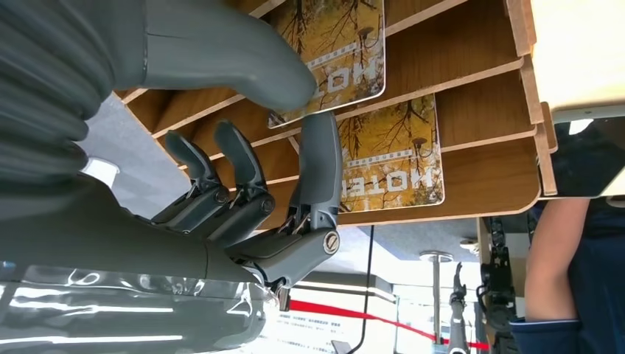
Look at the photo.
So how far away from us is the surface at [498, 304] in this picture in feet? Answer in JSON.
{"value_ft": 5.0}
